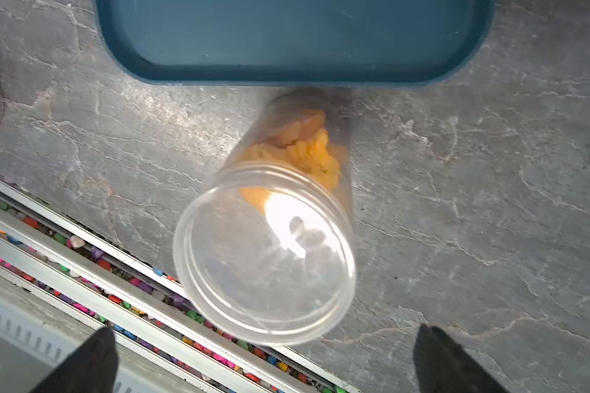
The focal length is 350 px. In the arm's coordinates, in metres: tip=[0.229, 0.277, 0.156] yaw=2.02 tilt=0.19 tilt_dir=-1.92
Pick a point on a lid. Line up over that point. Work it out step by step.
Lid: pixel (274, 203)
Spot straight below the gripper: (297, 160)
Error right in the picture ~ -0.003 m
Error up in the picture ~ 0.022 m (measured parallel to the ground, though from here the point appears below the landing spot)
Picture right, in the arm's axes = (cos(yaw), sin(yaw)) = (cos(2.02), sin(2.02)) = (-0.434, 0.901)
Picture up, in the arm's axes = (-sin(yaw), cos(yaw)) = (-0.901, -0.434)
Move = error right * picture right + error up * picture up = -0.003 * (-0.434, 0.901) + 0.022 * (-0.901, -0.434) = (-0.019, -0.012) m
New position = tip + move = (0.229, 0.277) + (-0.019, -0.012) = (0.210, 0.265) m
Distance to move = sqrt((-0.019)**2 + (-0.012)**2) = 0.022 m
Lined up to begin with (within 0.02 m)? 0.022 >= 0.02, so no
